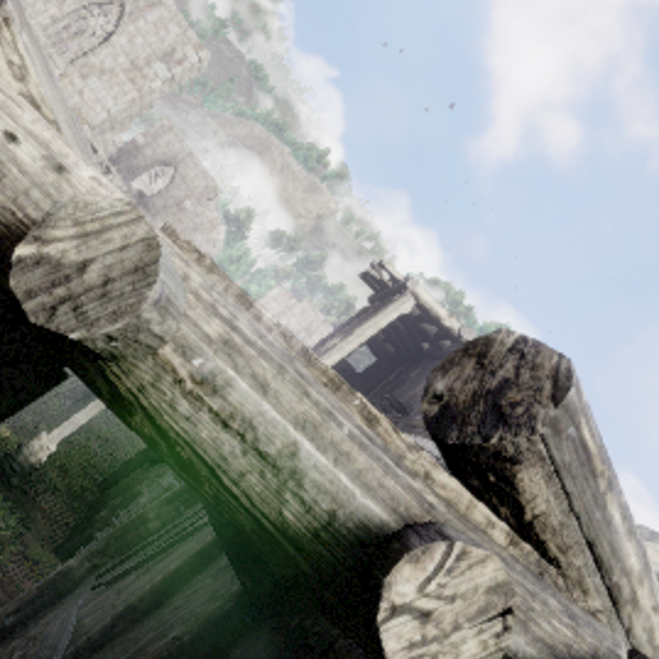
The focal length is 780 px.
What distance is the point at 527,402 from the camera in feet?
7.33

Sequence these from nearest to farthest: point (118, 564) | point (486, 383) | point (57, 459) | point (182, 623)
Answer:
point (486, 383), point (182, 623), point (118, 564), point (57, 459)

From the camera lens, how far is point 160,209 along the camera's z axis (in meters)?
49.6

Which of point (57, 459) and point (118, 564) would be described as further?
point (57, 459)

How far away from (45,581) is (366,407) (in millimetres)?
10329

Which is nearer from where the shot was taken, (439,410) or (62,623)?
(439,410)

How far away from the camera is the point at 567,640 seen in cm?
216

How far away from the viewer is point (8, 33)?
9.79 ft

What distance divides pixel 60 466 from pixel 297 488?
22928 mm

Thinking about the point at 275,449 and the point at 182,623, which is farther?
the point at 182,623

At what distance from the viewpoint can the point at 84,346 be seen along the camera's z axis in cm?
176

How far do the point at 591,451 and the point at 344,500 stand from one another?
0.78 metres

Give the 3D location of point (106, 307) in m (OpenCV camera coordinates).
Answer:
(-0.46, -0.06, 1.64)

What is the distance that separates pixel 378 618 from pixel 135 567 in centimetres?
730

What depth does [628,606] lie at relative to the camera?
2710 millimetres

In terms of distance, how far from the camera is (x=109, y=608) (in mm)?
8010

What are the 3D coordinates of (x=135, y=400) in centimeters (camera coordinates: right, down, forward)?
(-49, 16, 206)

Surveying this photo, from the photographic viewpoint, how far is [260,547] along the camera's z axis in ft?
7.00

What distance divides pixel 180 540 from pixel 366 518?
6991 millimetres

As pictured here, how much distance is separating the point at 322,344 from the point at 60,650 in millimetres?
17572

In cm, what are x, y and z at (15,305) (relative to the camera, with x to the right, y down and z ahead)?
(-81, -8, 207)

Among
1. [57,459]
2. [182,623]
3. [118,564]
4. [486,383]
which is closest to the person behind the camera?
[486,383]

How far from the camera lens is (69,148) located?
217 cm
